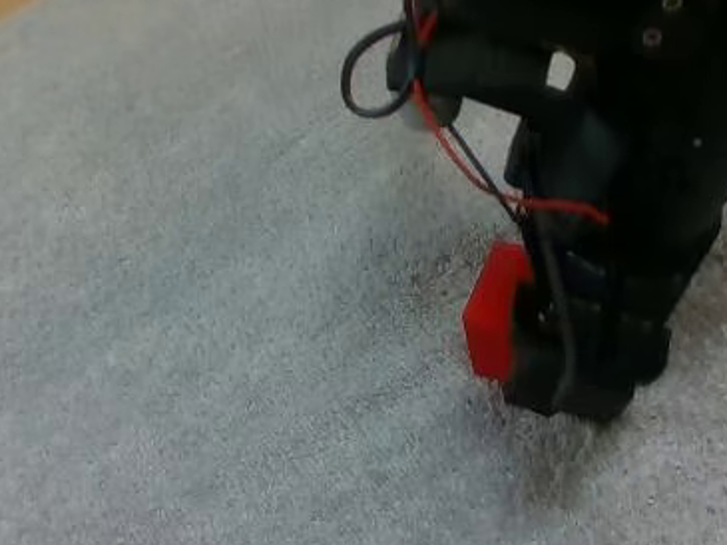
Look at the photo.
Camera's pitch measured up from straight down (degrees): 40°
